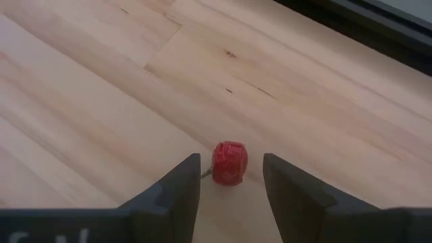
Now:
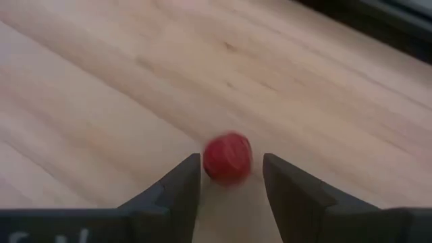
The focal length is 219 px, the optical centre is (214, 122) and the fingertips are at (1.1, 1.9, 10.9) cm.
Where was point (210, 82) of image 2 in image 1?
[212, 88]
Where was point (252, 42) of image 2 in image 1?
[252, 50]
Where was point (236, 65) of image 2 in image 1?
[237, 72]
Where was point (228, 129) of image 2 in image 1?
[228, 133]
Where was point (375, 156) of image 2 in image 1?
[365, 161]
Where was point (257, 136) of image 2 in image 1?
[254, 140]
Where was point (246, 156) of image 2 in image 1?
[244, 159]
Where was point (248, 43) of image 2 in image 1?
[248, 51]
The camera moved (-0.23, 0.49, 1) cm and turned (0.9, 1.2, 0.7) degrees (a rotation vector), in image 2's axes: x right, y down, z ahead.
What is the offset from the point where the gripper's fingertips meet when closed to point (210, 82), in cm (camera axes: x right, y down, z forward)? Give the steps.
In image 1: (212, 88)
Lens distortion: small
Without the rotation = (212, 88) rotated by (-0.9, -1.2, -0.7) degrees = (207, 92)
Disparity in y = 92 - 82 = 10 px
Pixels from centre = 92 - 122 = -30 px
Depth = (focal length * move down - pixels from centre * move ahead) / disparity = (219 * 0.49 - (-30) * 1) / 10 = (107.31 - (-30)) / 10 = 137.31 / 10 = 13.7 cm
Right of the camera = (x - centre x) * depth / focal length = (210 - 214) * 13.7 / 219 = -0.3 cm
Down from the camera = (y - centre y) * depth / focal length = (82 - 122) * 13.7 / 219 = -2.5 cm
From the fingertips = (right, down, depth) - fingertips = (-0.3, -2.5, 13.7) - (1.1, 1.9, 10.9) = (-1.4, -4.4, 2.8) cm
Between the fingers? no
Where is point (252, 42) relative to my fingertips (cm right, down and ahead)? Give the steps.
In image 1: (252, 50)
Lens distortion: small
Without the rotation = (252, 50) rotated by (-0.9, -1.2, -0.7) degrees = (246, 54)
Disparity in y = 54 - 42 = 12 px
Pixels from centre = 54 - 122 = -68 px
Depth = (focal length * move down - pixels from centre * move ahead) / disparity = (219 * 0.49 - (-68) * 1) / 12 = (107.31 - (-68)) / 12 = 175.31 / 12 = 14.6 cm
Right of the camera = (x - centre x) * depth / focal length = (252 - 214) * 14.6 / 219 = 2.5 cm
Down from the camera = (y - centre y) * depth / focal length = (42 - 122) * 14.6 / 219 = -5.3 cm
From the fingertips = (right, down, depth) - fingertips = (2.5, -5.3, 14.6) - (1.1, 1.9, 10.9) = (1.4, -7.2, 3.7) cm
Between the fingers? no
